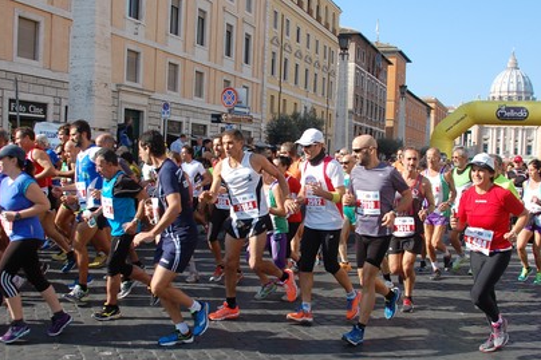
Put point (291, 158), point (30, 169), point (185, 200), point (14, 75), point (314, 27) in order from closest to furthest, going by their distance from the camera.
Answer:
1. point (185, 200)
2. point (30, 169)
3. point (291, 158)
4. point (14, 75)
5. point (314, 27)

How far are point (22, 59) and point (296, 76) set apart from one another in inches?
1200

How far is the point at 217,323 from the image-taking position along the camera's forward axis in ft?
21.7

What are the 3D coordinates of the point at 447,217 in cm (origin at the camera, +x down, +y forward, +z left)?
(61, 1047, -288)

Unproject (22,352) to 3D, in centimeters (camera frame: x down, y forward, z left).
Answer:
(142, 535, 204)

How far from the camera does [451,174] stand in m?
9.78

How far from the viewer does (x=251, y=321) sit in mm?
6705

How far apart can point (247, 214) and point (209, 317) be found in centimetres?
114

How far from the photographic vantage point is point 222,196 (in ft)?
27.5

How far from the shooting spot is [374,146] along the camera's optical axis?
6238 mm

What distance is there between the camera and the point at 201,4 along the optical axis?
35417 mm

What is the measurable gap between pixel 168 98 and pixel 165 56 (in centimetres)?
202

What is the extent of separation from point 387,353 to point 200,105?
3087cm

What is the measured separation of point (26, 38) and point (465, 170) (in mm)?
18356

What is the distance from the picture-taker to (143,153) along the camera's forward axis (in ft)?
20.2

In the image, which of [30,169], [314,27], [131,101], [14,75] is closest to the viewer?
[30,169]

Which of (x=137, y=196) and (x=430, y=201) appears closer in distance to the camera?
(x=137, y=196)

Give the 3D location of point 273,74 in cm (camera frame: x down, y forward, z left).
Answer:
(-747, 4623, -25)

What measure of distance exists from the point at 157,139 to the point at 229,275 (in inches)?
64.7

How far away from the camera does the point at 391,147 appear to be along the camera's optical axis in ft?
222

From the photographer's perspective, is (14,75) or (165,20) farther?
(165,20)

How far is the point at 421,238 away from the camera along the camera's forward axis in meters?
7.79
